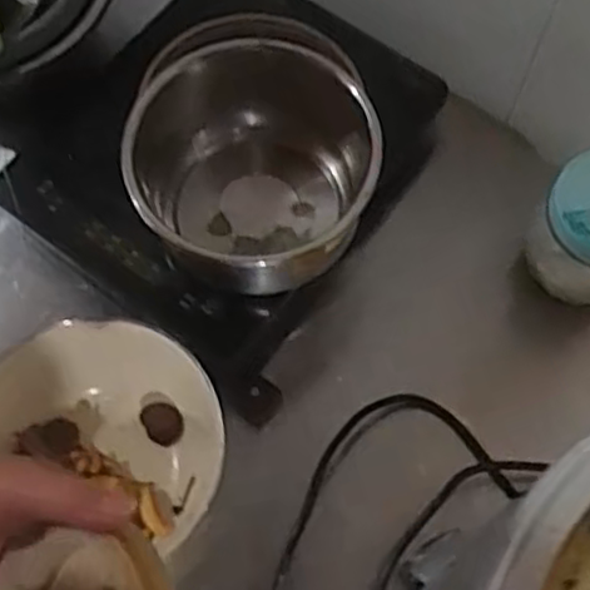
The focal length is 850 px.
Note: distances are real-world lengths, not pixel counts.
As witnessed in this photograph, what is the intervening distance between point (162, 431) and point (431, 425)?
0.226m

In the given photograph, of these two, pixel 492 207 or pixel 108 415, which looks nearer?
pixel 108 415

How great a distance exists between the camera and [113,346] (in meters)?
0.676

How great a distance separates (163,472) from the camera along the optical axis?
2.327ft

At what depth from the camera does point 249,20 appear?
2.534 feet

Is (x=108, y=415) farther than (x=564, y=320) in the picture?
No

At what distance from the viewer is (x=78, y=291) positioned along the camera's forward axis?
0.763 meters

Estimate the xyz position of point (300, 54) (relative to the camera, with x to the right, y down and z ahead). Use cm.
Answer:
(0.4, -19.0, 66.2)

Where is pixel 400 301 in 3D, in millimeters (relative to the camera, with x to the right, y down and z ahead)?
(105, 6, 849)

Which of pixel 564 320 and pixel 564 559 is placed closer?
pixel 564 559

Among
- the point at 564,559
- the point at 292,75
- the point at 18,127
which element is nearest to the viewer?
the point at 564,559

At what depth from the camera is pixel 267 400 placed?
715mm

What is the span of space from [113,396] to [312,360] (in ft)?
0.793

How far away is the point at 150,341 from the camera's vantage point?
67.0 centimetres

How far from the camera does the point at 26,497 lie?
40.2 cm

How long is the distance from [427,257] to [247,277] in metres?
0.262

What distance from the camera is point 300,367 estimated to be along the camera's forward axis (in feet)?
2.899

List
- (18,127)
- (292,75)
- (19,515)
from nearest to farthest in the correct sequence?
(19,515) < (292,75) < (18,127)

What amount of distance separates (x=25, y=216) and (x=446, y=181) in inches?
15.40

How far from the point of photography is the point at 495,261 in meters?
0.821

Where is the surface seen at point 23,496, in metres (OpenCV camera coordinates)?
(-0.126, 0.093, 0.402)

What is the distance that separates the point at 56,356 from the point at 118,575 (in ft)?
1.046

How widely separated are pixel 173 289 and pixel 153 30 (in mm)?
283
